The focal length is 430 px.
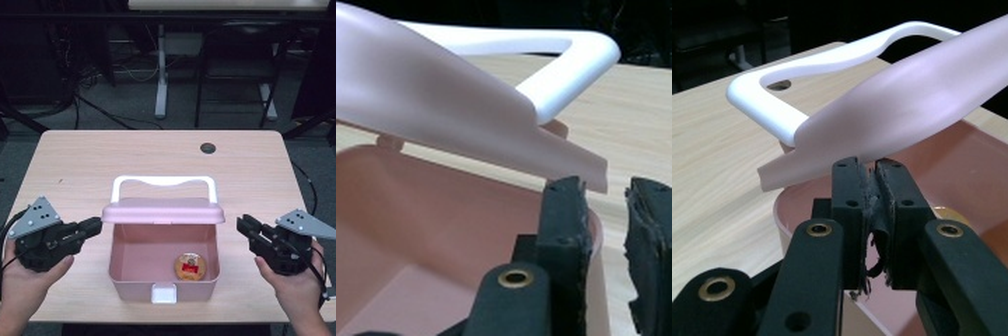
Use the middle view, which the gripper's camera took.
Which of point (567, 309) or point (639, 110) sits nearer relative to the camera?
point (567, 309)

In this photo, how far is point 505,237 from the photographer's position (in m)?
0.289

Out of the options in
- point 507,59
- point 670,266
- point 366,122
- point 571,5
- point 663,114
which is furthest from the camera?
point 571,5

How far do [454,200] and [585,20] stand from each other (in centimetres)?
169.3

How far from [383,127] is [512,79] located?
0.559 metres

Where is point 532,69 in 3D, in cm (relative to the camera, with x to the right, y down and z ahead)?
(4.6, -15.3, 66.9)

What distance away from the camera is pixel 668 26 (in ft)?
5.782

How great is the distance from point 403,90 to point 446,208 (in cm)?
20.3

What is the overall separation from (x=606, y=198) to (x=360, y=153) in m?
0.219

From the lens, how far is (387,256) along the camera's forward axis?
37.3 centimetres

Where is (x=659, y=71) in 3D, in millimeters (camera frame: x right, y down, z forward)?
(219, -137, 580)

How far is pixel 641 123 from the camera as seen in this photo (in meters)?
0.485

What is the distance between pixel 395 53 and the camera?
11.4cm

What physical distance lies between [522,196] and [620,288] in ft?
0.427

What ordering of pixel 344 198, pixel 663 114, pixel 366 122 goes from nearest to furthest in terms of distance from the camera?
pixel 366 122 → pixel 344 198 → pixel 663 114

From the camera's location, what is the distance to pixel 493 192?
0.264m

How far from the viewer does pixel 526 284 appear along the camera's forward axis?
67mm

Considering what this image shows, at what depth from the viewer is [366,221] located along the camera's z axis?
0.350m

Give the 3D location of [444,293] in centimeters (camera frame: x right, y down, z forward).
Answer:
(-4.8, 10.4, 35.7)

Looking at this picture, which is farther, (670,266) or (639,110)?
(639,110)

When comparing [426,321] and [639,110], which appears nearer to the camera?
[426,321]

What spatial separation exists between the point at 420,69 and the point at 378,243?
27.0cm

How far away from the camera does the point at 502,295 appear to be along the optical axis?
6.5 cm
